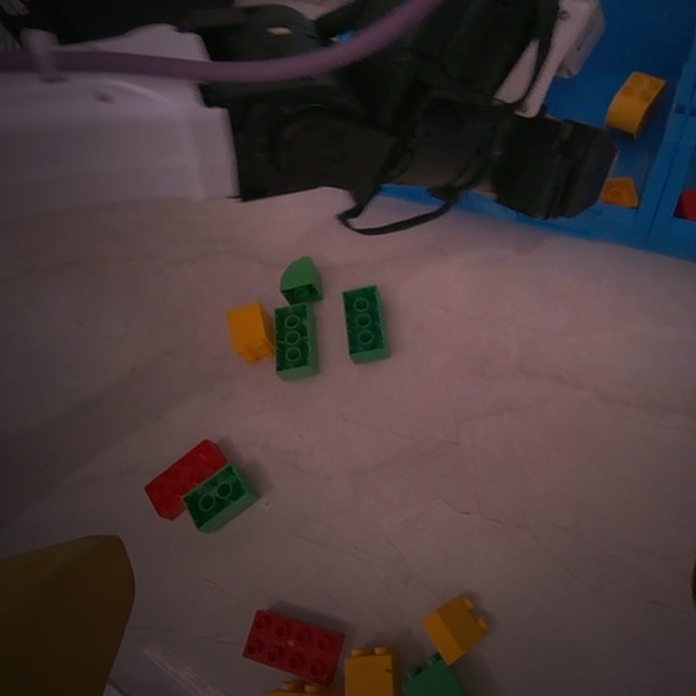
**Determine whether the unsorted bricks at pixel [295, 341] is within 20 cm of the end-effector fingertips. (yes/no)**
no

